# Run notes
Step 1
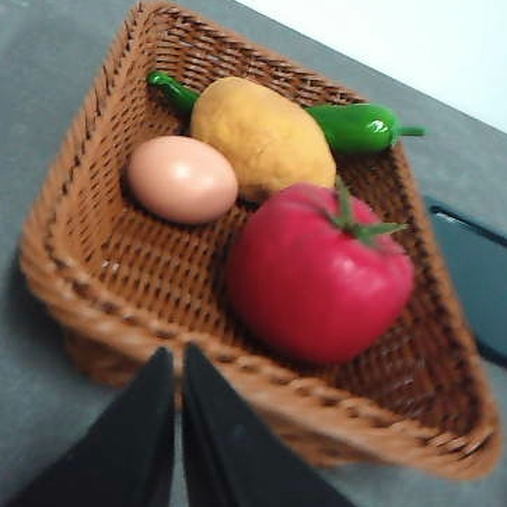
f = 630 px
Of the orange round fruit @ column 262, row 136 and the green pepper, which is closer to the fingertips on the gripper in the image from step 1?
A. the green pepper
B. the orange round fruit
B. the orange round fruit
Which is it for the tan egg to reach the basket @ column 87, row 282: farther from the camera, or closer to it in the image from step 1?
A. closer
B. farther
A. closer
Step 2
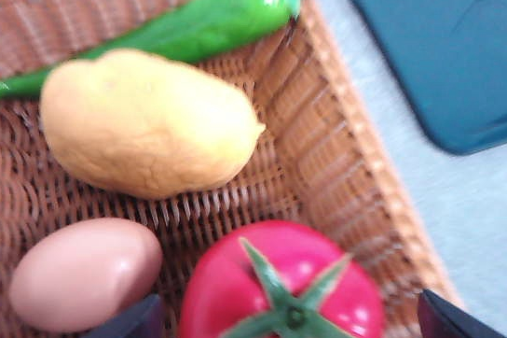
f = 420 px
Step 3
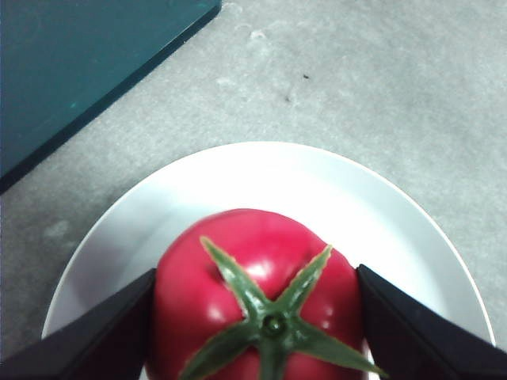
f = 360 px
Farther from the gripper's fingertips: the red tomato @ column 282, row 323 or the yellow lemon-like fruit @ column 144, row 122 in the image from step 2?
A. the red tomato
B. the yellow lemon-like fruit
B. the yellow lemon-like fruit
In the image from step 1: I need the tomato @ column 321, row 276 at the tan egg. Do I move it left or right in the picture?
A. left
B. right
A. left
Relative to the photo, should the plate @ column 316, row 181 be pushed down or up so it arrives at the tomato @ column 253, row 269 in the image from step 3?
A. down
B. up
A. down
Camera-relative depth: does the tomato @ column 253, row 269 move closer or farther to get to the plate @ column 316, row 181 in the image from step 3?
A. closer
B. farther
B. farther
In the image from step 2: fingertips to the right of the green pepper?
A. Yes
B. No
A. Yes
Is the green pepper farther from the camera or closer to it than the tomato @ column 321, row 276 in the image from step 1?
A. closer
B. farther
B. farther
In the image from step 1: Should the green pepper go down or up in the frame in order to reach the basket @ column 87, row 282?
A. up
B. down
B. down
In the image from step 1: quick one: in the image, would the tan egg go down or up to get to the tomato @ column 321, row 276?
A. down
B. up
A. down
